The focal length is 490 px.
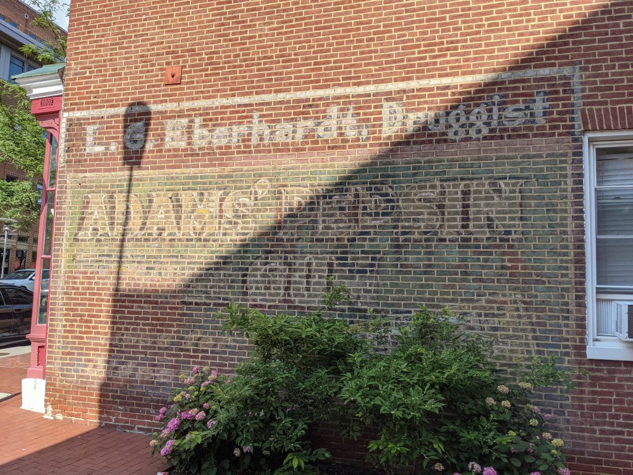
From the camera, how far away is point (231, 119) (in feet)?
20.6

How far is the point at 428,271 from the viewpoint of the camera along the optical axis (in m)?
5.39

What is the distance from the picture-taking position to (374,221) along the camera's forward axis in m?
5.62

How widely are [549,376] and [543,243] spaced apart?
54.7 inches

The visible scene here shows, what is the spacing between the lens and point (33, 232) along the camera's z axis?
113 feet

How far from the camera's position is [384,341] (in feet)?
17.3

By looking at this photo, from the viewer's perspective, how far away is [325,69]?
5973 millimetres

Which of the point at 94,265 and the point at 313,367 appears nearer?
the point at 313,367

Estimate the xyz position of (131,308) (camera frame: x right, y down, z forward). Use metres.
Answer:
(-2.44, 0.94, 6.41)

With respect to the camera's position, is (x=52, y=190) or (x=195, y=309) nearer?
(x=195, y=309)

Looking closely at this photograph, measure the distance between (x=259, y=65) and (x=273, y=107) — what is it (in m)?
0.62

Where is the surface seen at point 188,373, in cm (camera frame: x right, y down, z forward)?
(-159, 169, 604)

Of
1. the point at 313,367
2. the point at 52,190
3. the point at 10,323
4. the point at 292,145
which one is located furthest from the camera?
the point at 10,323

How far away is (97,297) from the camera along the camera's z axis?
659 cm

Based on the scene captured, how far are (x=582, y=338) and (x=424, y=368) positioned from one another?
1.75 meters

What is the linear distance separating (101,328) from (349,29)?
16.5 feet

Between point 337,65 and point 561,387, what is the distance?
4358 millimetres

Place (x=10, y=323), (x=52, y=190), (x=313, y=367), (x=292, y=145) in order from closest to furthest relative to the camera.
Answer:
1. (x=313, y=367)
2. (x=292, y=145)
3. (x=52, y=190)
4. (x=10, y=323)

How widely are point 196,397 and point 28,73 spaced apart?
228 inches

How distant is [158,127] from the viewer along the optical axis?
659 centimetres

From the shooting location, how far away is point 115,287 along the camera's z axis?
6.52 meters

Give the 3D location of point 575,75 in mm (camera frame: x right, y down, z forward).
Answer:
(2757, -1725, 5160)

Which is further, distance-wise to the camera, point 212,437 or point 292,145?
point 292,145
